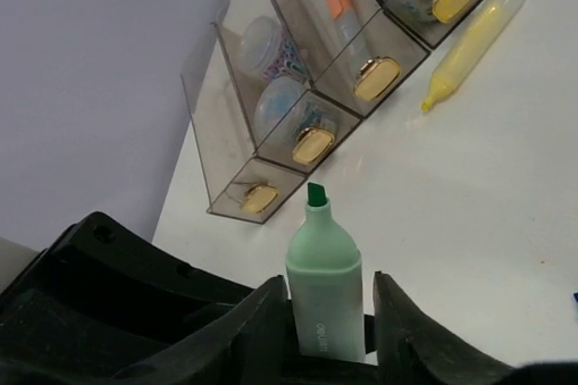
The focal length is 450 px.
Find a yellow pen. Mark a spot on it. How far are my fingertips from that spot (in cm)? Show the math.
Where the fingertips would meet: at (329, 286), depth: about 14.9 cm
Yellow pen: at (470, 45), depth: about 32.0 cm
Forward = object depth - fingertip depth = 32.0 - 14.9 = 17.1 cm
Right of the fingertips: about 9.5 cm
Down from the fingertips: about -15.0 cm
Distance = sqrt(forward^2 + right^2 + down^2) = sqrt(17.1^2 + 9.5^2 + (-15.0)^2) = 24.7 cm
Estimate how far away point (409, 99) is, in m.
0.36
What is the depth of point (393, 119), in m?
0.37
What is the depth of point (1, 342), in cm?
12.1
